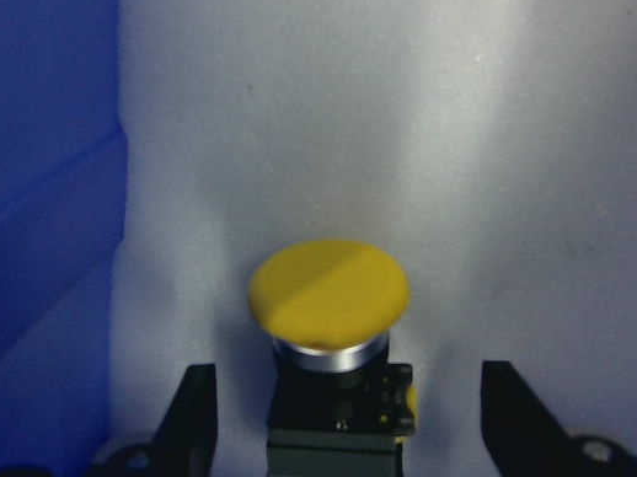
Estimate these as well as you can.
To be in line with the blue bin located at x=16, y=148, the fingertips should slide 6.4 cm left.
